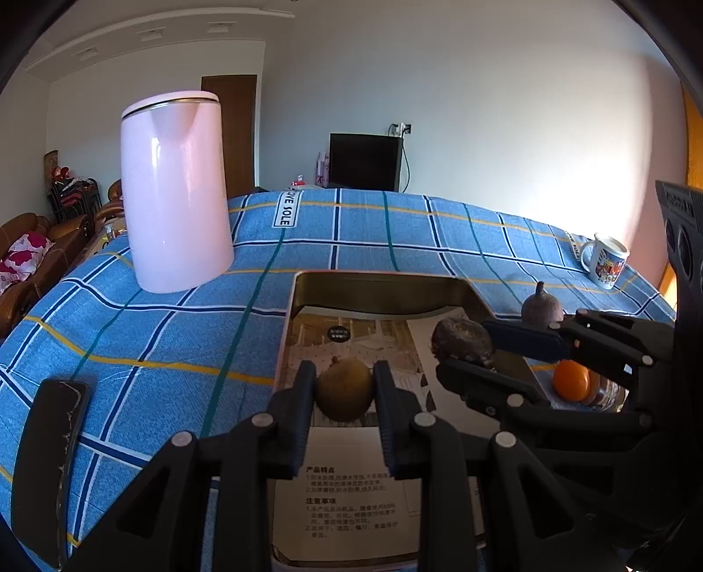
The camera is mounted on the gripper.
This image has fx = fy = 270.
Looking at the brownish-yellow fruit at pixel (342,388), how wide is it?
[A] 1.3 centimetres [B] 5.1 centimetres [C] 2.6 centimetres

[C] 2.6 centimetres

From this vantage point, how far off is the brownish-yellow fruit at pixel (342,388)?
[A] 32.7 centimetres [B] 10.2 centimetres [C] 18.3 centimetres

[B] 10.2 centimetres

